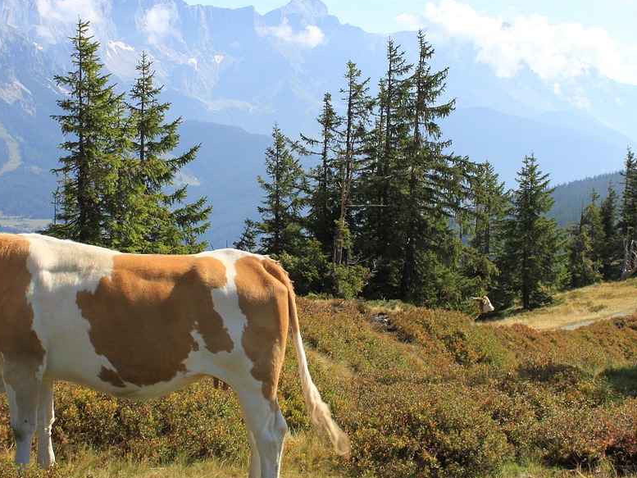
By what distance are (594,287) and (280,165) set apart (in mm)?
30003

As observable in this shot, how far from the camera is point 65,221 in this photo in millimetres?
29484

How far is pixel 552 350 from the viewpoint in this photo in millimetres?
21445

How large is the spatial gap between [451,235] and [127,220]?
19.3m

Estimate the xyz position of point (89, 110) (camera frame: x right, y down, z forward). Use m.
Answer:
(-10.63, -5.98, 27.32)

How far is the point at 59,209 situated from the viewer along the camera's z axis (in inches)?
1261

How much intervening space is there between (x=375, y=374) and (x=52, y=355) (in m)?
8.88

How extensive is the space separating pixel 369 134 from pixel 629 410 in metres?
29.5

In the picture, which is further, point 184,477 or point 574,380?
point 574,380

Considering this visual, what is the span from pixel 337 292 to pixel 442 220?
9.65 meters

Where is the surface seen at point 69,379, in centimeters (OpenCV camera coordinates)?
(-222, 124, 536)

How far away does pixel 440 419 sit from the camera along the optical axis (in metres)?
8.28

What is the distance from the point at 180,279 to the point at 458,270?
1443 inches

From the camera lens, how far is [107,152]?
1133 inches

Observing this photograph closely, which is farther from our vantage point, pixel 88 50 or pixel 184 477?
pixel 88 50

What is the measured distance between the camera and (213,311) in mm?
5356

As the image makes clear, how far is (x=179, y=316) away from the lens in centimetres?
531

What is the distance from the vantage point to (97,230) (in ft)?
90.2

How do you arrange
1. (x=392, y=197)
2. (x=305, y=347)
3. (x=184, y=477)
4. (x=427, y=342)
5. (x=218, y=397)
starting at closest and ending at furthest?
1. (x=184, y=477)
2. (x=218, y=397)
3. (x=305, y=347)
4. (x=427, y=342)
5. (x=392, y=197)

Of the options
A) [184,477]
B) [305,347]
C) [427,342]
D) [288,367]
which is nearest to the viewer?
[184,477]

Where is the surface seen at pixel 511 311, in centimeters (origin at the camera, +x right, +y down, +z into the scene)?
(1516, 569, 4891)

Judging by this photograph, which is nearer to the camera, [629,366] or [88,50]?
[629,366]

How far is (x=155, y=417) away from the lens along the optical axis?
752 centimetres
